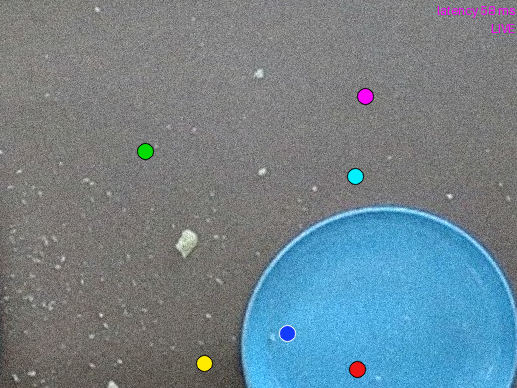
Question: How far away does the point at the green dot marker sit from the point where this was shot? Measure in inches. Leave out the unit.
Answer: 22.1

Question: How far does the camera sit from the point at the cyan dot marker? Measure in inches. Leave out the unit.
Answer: 22.5

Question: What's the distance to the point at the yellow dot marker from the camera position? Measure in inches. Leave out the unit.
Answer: 22.2

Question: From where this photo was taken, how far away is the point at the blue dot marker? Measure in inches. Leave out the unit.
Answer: 22.0

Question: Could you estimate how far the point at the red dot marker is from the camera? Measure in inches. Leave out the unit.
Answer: 22.2

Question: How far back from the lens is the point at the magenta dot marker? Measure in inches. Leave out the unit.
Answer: 22.5

